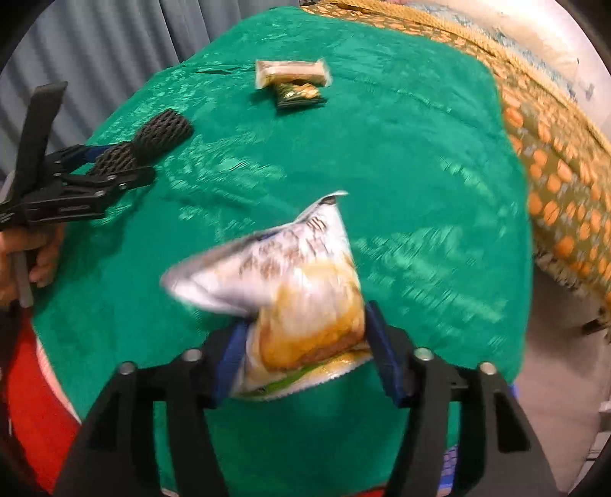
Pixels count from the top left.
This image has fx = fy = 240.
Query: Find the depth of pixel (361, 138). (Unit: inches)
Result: approximately 7 in
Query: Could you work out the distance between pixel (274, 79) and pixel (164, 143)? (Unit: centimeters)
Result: approximately 13 cm
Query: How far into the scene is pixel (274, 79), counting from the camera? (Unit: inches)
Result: approximately 8 in
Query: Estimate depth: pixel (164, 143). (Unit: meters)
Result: approximately 0.19 m
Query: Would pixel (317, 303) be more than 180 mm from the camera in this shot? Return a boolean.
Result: false
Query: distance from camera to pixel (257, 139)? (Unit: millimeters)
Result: approximately 194 mm
